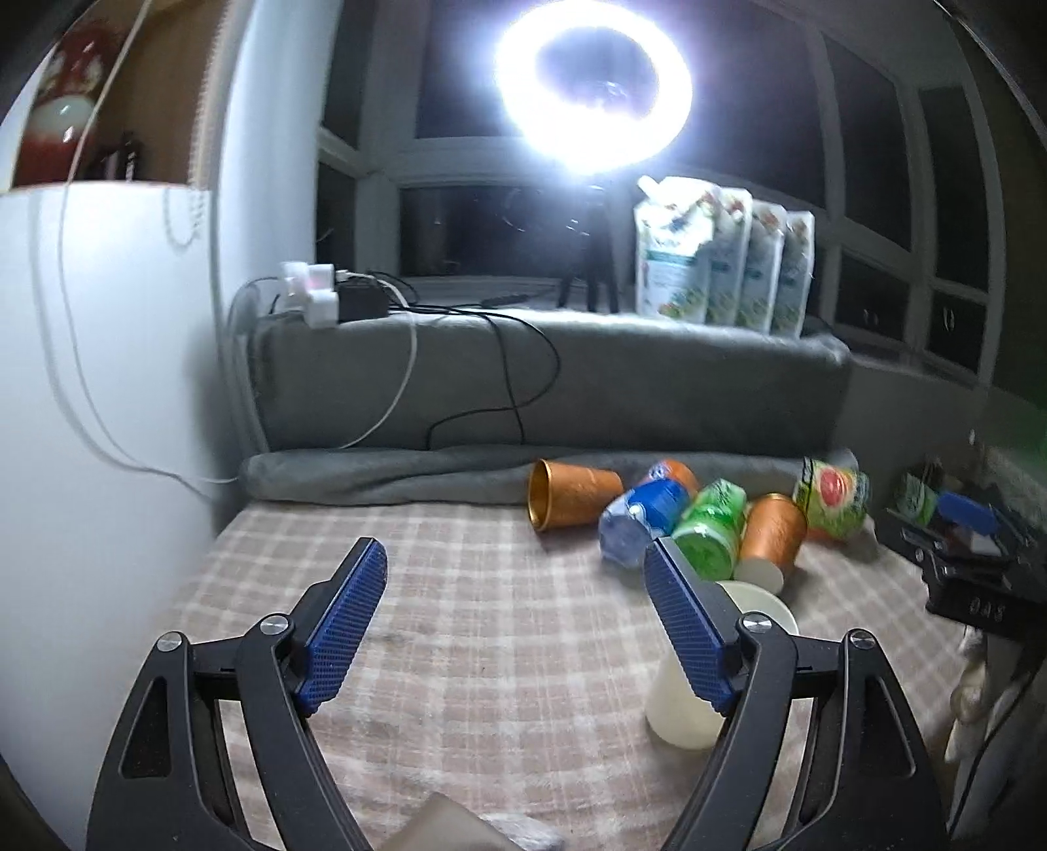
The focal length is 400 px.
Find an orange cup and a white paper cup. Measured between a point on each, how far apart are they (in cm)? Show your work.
Orange cup: at (565, 495), depth ≈ 37.5 cm
White paper cup: at (681, 719), depth ≈ 17.4 cm
Gap in the image plane ≈ 11.7 cm
Depth gap = 37.5 - 17.4 = 20.1 cm
Distance = sqrt(gap in the image plane^2 + depth gap^2) = sqrt(11.7^2 + 20.1^2) = 23.3 cm
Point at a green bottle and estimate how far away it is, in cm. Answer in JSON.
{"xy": [707, 536], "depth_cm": 29.9}
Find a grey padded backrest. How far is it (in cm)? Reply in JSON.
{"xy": [638, 382], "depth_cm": 44.3}
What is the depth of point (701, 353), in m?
0.431
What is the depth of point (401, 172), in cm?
93.5
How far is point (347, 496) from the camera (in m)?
0.419
